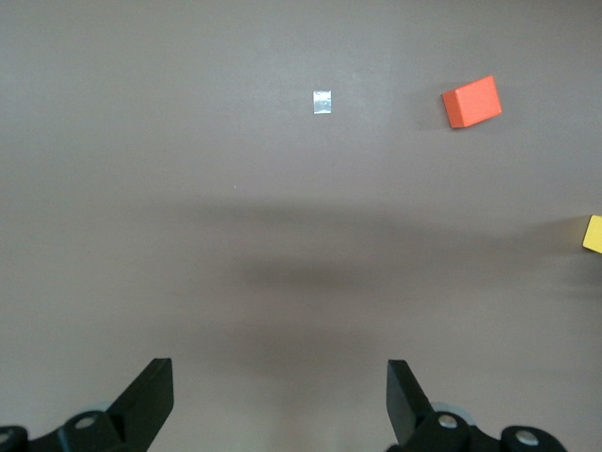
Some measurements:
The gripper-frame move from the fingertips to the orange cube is 223 millimeters right, 195 millimeters up and 309 millimeters forward.
